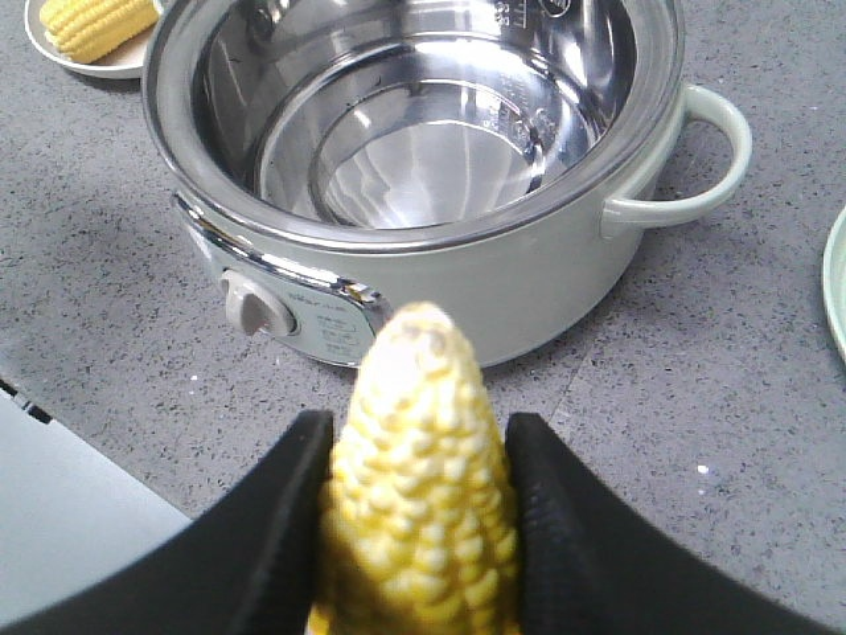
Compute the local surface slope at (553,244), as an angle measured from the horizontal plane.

86°

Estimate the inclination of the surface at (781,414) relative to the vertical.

90°

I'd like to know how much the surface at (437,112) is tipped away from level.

29°

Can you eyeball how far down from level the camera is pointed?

62°

